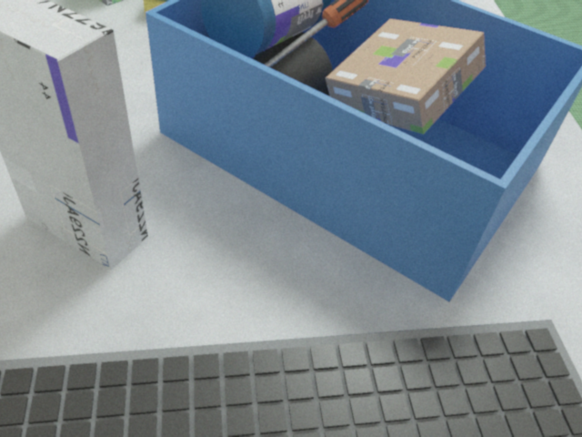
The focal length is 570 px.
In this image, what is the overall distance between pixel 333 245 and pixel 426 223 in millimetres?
88

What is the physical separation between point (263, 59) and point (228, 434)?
1.020ft

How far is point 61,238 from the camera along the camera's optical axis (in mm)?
441

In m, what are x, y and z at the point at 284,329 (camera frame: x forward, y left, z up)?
(0.404, 0.005, -0.078)

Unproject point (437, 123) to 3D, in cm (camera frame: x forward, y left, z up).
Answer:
(57.3, -14.6, 9.5)

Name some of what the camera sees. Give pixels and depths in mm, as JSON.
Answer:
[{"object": "screwdriver", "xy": [329, 17], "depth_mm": 477}, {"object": "box", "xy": [56, 118], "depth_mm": 332}]

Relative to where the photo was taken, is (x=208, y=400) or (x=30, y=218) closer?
(x=208, y=400)

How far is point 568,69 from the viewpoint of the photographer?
1.555 feet

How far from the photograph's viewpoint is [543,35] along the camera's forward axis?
0.47 metres

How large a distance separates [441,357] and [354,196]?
0.13 meters

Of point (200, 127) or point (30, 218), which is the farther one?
point (200, 127)

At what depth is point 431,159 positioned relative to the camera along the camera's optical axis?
36.3 centimetres

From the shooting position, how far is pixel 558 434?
1.147 feet

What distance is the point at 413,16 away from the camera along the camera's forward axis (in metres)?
0.53

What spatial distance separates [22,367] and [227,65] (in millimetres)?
249

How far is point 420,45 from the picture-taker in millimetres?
453

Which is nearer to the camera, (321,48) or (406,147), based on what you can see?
(406,147)

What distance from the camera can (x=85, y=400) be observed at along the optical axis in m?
0.34
